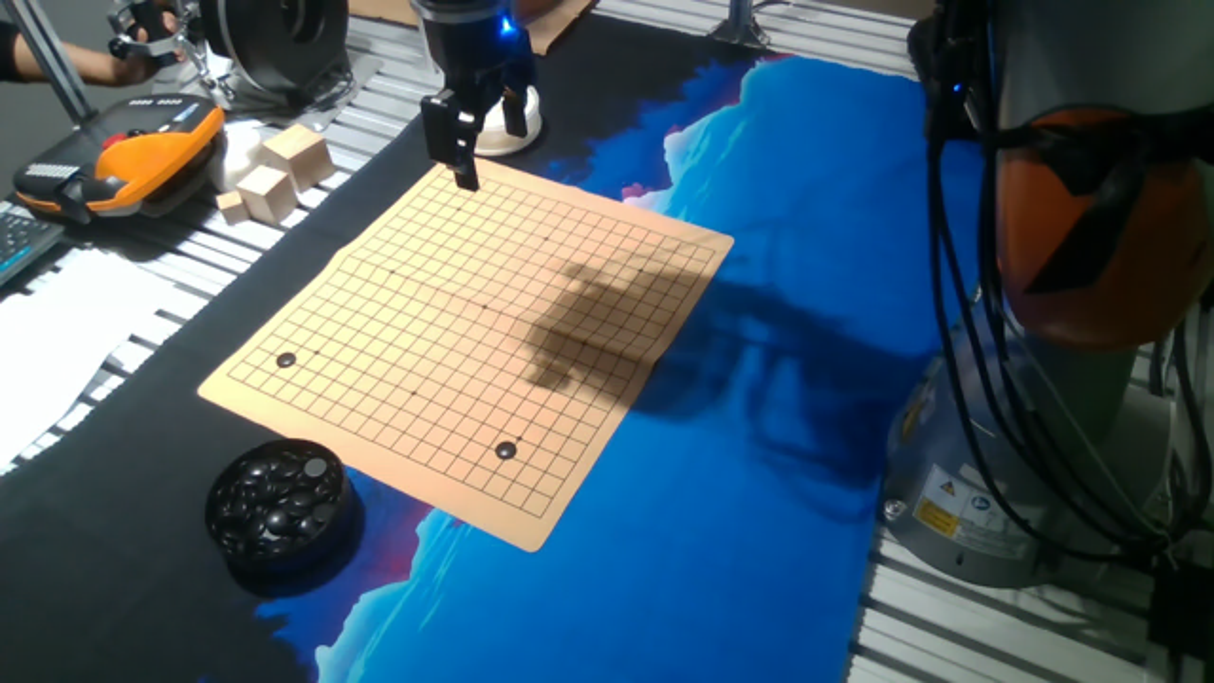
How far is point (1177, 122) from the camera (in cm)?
44.9
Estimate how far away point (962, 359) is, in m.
0.69
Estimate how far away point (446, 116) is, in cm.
72.3
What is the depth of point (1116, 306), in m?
0.49
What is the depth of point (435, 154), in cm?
75.7
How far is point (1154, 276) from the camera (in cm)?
47.5
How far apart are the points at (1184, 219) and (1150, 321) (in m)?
0.06
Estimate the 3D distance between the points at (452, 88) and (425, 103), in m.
0.03
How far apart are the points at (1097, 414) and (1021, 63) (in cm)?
29.4
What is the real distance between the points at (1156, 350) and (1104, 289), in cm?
5.2
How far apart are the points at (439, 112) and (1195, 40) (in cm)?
52.2
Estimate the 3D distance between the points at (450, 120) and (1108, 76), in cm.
48.1
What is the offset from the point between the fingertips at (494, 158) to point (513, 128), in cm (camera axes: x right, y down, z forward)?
1.6, -3.4, 2.1
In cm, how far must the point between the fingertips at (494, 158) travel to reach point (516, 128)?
4.3
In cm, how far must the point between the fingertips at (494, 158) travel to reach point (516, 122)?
4.5
